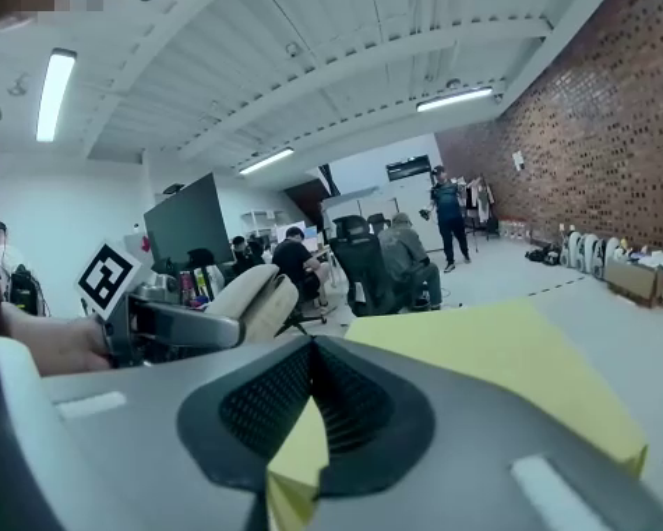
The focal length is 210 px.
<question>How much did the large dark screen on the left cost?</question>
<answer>I can't tell what the screen cost from a photo.</answer>
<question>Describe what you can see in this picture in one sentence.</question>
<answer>A gripper is in the foreground of a bright indoor workspace where several people are sitting and one is standing, with office chairs, a large dark screen and a brick wall around them.</answer>
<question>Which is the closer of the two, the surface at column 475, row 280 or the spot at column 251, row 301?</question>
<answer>Going with the spot at column 251, row 301.</answer>
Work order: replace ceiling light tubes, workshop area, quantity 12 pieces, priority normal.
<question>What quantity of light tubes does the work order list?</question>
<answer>The work order lists 12 pieces.</answer>
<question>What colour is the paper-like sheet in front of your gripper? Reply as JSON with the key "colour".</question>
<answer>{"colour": "yellow"}</answer>
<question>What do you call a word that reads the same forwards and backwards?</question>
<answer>A word that reads the same in both directions is called a palindrome.</answer>
